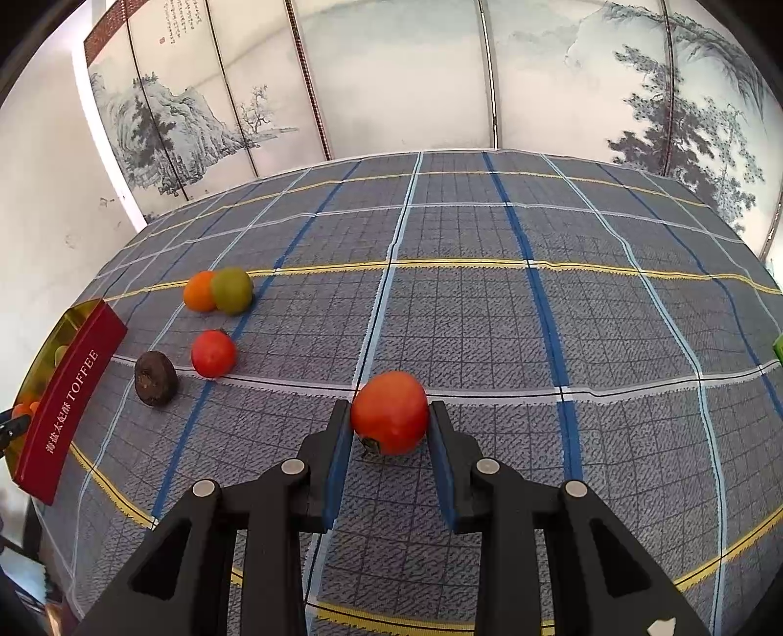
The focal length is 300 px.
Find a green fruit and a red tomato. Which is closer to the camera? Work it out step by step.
Green fruit: at (232, 290), depth ≈ 19.8 cm
Red tomato: at (390, 412), depth ≈ 9.9 cm
Depths: 9.9 < 19.8
Answer: red tomato
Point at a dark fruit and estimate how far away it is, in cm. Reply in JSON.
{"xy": [155, 378], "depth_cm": 15.5}
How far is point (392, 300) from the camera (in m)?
0.20
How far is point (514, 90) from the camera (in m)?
0.52
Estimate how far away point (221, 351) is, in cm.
16.4
